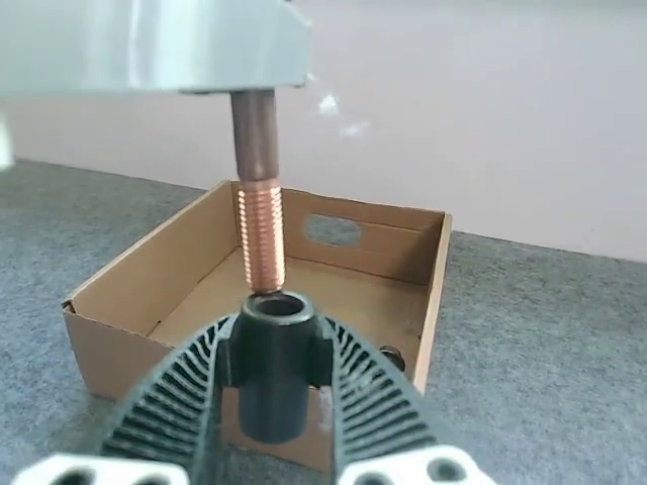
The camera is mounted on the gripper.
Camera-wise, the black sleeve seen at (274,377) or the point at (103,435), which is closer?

the point at (103,435)

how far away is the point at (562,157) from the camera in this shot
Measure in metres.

about 0.40 m

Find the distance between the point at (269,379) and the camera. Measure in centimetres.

about 11 cm

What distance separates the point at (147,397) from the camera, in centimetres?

about 9 cm

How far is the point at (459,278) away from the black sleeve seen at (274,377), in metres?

about 0.31 m

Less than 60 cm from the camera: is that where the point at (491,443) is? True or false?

true

